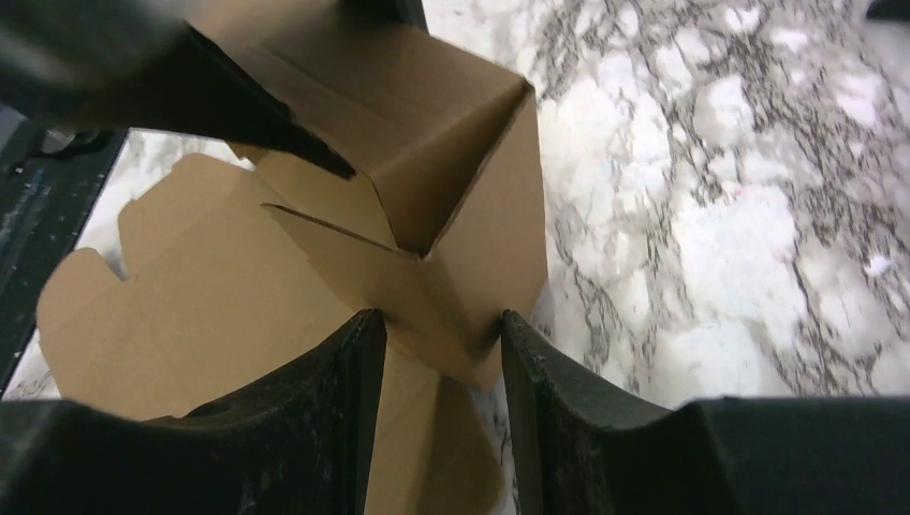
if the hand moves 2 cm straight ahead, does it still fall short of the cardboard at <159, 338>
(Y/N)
Y
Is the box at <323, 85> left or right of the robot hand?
left
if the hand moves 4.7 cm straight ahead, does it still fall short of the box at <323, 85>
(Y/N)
N
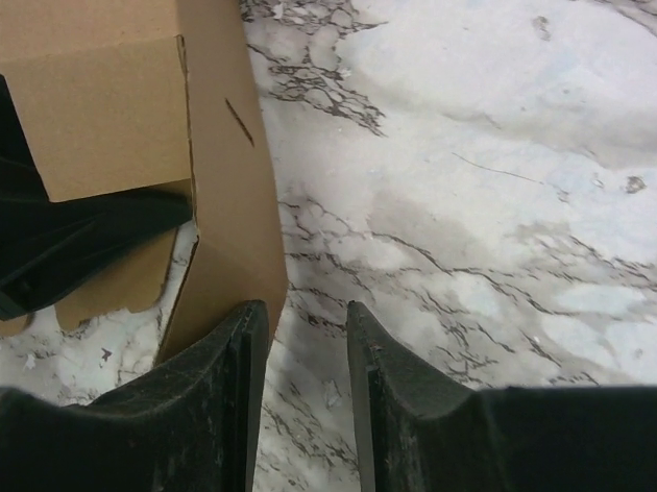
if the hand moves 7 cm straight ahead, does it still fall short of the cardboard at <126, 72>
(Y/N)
N
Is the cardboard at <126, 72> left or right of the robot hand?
left
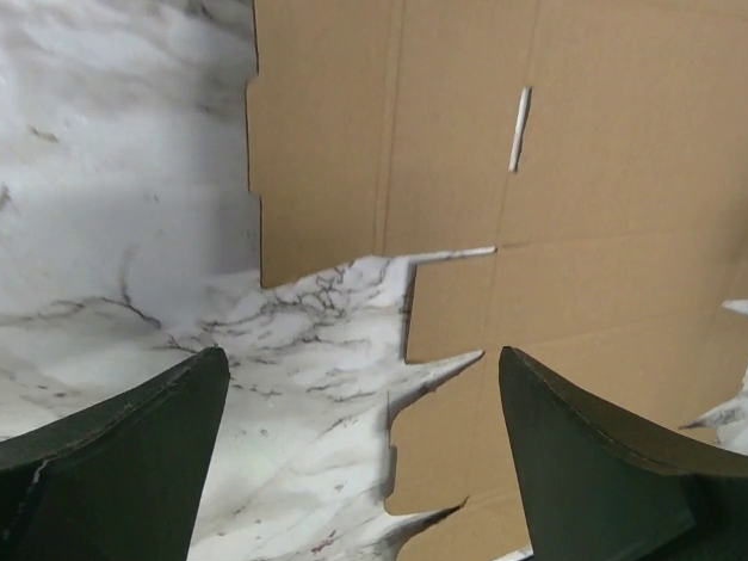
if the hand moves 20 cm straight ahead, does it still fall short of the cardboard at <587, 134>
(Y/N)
N
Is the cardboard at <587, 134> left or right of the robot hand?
right
